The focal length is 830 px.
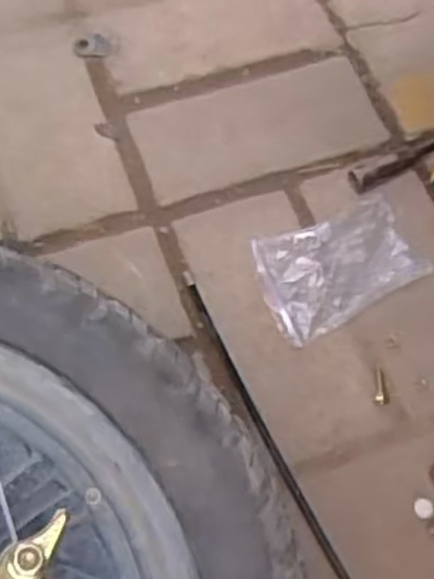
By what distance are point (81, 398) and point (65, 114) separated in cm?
32.4

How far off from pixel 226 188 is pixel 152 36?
0.488ft

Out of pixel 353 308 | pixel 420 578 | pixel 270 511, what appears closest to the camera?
pixel 270 511

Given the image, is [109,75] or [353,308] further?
[109,75]

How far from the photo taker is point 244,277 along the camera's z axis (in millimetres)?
565

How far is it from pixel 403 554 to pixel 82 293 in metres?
0.26

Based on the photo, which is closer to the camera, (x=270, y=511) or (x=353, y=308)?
(x=270, y=511)

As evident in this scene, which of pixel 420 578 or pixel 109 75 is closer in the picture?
pixel 420 578

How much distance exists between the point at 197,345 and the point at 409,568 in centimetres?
18.5

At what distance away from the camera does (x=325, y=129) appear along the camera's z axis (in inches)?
24.51

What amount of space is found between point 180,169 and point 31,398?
0.945 ft

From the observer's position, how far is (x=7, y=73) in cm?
63.1

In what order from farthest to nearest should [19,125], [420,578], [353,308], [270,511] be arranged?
[19,125] > [353,308] > [420,578] > [270,511]

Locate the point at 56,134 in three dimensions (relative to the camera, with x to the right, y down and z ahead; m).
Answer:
(-0.120, -0.116, 0.610)

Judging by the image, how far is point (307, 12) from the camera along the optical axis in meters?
0.67

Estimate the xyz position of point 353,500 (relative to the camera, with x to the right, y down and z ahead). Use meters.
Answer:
(0.082, 0.126, 0.504)

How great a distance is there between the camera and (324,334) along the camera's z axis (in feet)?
1.79

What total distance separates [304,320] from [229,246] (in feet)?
0.25

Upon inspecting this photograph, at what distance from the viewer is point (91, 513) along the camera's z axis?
33.3cm

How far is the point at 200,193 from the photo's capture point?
23.42 inches

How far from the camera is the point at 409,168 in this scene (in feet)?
1.98

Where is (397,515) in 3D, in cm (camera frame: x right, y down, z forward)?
(10.8, 13.5, 50.1)

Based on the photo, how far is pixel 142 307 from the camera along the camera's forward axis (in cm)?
55.4
